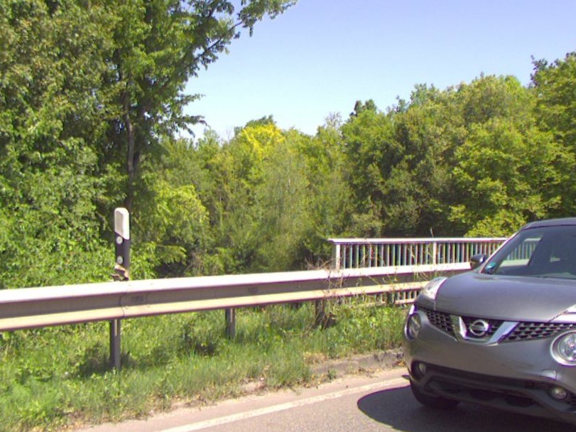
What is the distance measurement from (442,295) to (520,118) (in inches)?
1608

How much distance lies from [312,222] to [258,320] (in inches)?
1831

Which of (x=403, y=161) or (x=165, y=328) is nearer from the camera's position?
(x=165, y=328)

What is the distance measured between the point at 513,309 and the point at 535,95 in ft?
159

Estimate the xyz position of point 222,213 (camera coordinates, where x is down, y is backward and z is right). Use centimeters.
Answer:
(-23, -7160, -677)

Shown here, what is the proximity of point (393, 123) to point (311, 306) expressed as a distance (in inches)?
1977

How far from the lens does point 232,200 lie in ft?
209

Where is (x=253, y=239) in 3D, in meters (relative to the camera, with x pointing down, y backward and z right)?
(2.01, -60.92, -3.04)

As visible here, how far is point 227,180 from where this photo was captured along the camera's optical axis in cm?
7009

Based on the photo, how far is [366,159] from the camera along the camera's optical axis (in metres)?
53.6

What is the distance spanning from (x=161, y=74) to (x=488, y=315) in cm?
1224

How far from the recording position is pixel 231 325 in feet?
22.7

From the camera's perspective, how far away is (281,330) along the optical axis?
723 centimetres

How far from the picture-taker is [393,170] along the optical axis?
49.2 m

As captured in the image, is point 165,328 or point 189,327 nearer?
point 189,327

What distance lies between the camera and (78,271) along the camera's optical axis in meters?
8.54

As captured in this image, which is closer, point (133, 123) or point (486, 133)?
point (133, 123)

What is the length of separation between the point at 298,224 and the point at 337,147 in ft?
77.4

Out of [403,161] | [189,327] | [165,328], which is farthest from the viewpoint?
[403,161]

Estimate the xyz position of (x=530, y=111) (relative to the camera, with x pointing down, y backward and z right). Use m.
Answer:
(-6.27, -46.12, 14.89)

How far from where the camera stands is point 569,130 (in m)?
44.4

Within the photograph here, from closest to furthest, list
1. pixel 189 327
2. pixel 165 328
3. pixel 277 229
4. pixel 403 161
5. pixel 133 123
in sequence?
pixel 189 327 < pixel 165 328 < pixel 133 123 < pixel 403 161 < pixel 277 229

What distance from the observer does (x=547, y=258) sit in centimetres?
716
